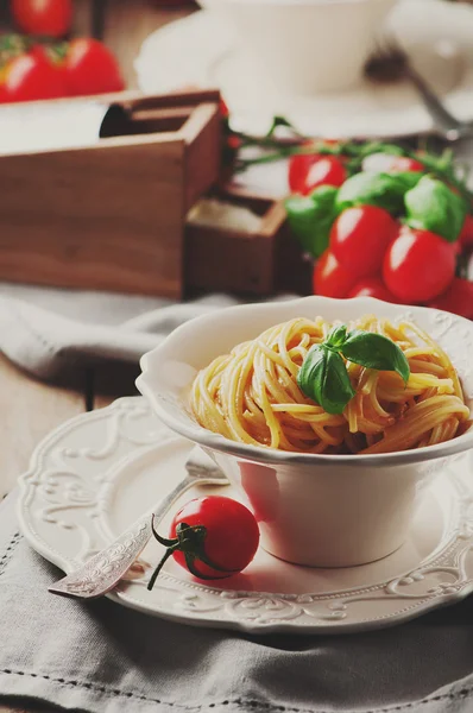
Could you estimate how far the tomato stem at 189,550 is from the camera? Use meters. Digits only.
=> 0.684
For the log: distance between the fork at 134,537 and the tomato stem at 189,550? Use meters. Digits only.
=> 0.033
Need the spaghetti at 302,422's length. Use meters. Digits only.
=> 0.111
Teleop here, how wide is the cherry tomato on vine at 210,537 so I can set the jaws? Use meters. Digits only.
=> 0.033
Determine whether the wooden box at 246,253 is narrower than 0.037 meters.
=> Nope
Before I pick it up, is the tomato stem at 189,550 wider than 0.01 meters?
=> Yep
